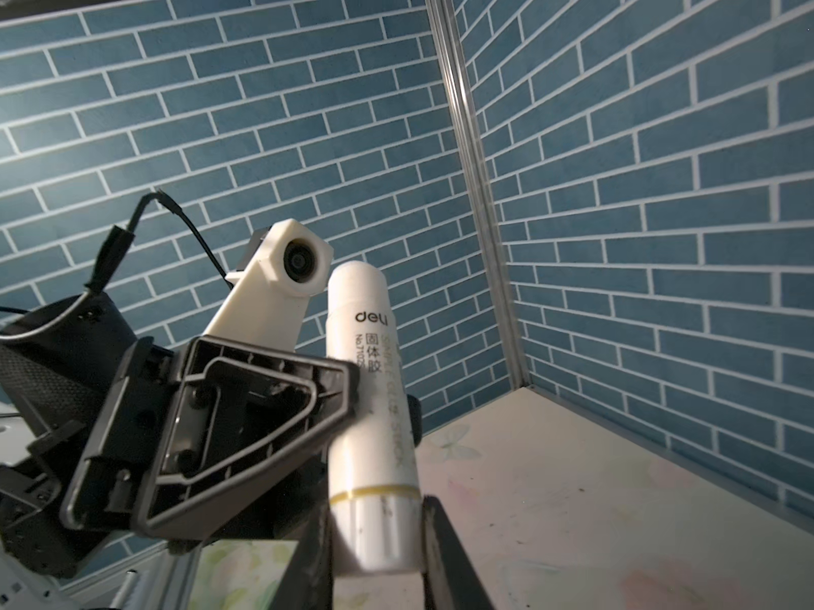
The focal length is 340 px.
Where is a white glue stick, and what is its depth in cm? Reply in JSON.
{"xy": [374, 481], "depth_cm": 8.7}
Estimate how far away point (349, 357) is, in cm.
10.7
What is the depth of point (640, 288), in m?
0.485
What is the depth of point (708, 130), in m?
0.358
